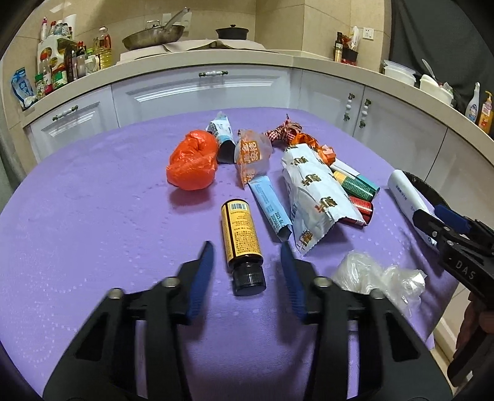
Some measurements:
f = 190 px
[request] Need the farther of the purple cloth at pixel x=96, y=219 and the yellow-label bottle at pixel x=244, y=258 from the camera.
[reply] purple cloth
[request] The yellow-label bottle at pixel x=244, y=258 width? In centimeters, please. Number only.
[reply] 2.2
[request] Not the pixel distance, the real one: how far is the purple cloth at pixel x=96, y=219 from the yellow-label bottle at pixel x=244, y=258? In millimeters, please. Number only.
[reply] 160
